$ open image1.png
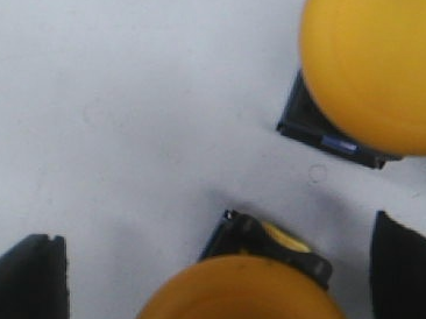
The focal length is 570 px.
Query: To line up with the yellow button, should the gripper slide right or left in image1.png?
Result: right
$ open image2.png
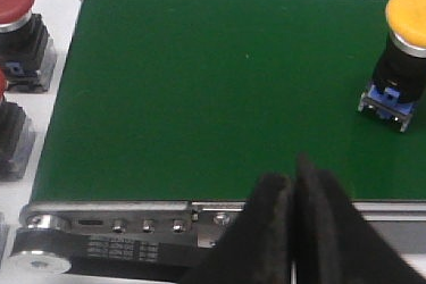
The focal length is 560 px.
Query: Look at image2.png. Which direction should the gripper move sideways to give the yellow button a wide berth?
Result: left
